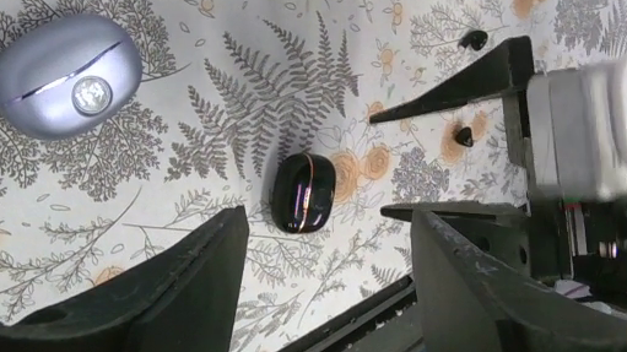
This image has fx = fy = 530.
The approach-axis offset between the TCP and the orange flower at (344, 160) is 16.6 cm.
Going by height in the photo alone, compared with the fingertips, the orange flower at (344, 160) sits higher.
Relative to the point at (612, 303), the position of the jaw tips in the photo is higher.
